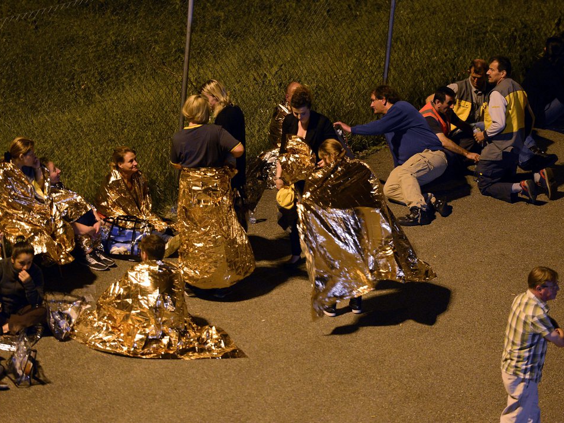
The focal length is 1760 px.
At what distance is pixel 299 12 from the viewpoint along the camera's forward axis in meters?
22.9

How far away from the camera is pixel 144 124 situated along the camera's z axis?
816 inches

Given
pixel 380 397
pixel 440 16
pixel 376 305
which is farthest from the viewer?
pixel 440 16

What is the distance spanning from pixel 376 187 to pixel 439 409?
3035 mm

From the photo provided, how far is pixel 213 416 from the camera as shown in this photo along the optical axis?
12.5 meters

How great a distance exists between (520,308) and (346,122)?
1122cm

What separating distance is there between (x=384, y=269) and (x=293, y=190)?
1.39m

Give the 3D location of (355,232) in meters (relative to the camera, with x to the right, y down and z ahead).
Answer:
(0.64, 0.18, 15.35)

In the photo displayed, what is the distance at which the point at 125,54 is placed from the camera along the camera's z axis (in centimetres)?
2312

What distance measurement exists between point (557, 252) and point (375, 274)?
314cm

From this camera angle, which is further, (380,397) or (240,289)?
(240,289)

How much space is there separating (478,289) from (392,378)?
2861 mm

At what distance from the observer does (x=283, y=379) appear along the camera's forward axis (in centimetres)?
1347

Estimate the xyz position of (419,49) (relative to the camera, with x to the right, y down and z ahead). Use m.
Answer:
(1.89, -2.24, 24.37)

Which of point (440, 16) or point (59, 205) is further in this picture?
point (440, 16)

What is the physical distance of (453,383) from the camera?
530 inches

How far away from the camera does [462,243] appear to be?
17929 millimetres

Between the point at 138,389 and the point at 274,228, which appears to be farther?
the point at 274,228

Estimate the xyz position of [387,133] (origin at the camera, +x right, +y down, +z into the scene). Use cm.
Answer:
(118, -87, 1963)

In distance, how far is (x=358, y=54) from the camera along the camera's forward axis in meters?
23.4

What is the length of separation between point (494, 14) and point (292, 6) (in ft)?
15.1

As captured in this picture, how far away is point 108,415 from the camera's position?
12.5 m

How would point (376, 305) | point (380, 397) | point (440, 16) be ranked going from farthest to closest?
point (440, 16) → point (376, 305) → point (380, 397)
